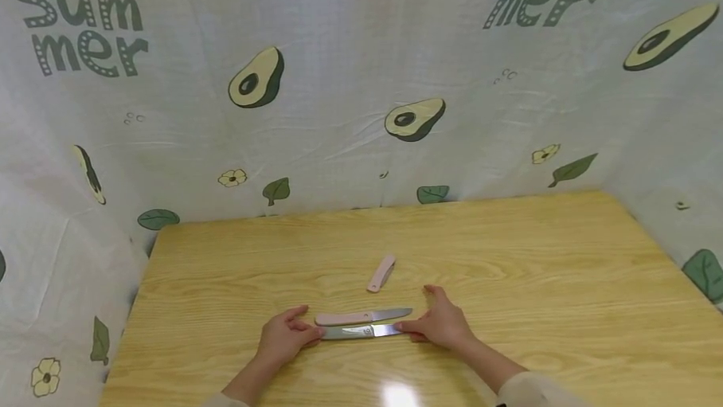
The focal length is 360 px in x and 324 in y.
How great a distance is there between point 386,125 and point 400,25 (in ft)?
0.609

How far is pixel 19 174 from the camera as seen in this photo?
391 mm

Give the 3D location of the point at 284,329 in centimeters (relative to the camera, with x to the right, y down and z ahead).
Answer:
(-11.9, 21.8, 55.3)

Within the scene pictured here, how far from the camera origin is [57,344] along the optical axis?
43.0 cm

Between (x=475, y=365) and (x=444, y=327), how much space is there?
2.51 inches

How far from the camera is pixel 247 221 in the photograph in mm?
808

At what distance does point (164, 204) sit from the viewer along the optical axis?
73.7 cm

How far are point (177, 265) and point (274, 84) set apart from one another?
0.456 meters

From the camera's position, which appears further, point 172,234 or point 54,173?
point 172,234

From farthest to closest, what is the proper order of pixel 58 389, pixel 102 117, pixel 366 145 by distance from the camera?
pixel 366 145 > pixel 102 117 > pixel 58 389

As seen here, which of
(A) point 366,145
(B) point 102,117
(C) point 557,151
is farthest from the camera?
(C) point 557,151

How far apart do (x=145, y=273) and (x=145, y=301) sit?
7.3cm

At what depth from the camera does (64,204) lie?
0.472 metres

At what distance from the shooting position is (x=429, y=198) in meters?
0.834

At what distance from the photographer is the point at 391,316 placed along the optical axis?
64.7cm

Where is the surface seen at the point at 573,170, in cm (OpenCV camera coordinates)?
(42.6, -7.3, 82.4)

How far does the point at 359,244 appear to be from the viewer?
0.760 m

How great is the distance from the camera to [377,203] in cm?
83.8

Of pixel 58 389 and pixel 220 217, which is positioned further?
pixel 220 217

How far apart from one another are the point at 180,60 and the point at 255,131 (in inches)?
6.53

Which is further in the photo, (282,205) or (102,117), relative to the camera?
(282,205)

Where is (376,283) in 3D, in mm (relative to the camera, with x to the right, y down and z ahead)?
(26, 164, 682)

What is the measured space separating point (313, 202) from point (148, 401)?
503 millimetres
